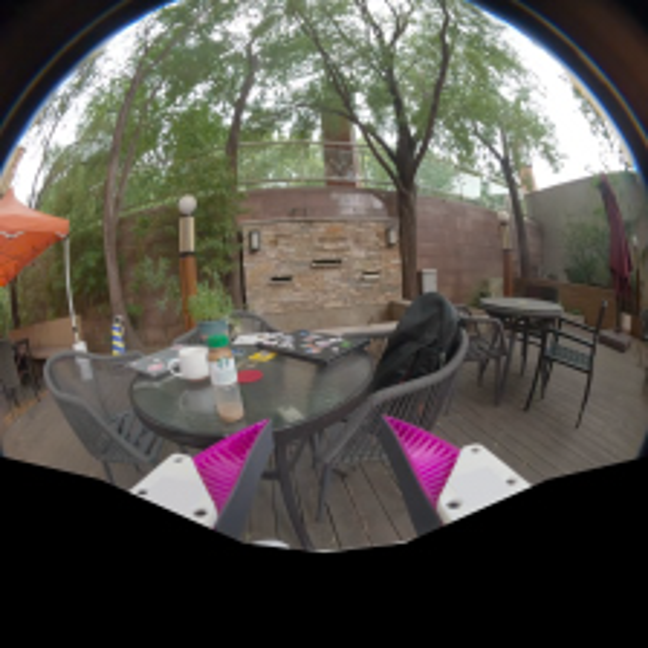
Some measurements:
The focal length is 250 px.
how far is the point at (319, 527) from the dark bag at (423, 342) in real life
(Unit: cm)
Around 87.1 centimeters, point to point.
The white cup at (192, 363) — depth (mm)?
608 millimeters, roughly.
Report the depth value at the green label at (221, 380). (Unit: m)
The green label at (221, 380) sits about 0.432 meters away.
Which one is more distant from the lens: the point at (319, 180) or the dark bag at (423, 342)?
The point at (319, 180) is more distant.
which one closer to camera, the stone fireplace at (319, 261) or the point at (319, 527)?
The closer one is the point at (319, 527).
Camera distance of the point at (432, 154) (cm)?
It's about 391.5 centimeters away.
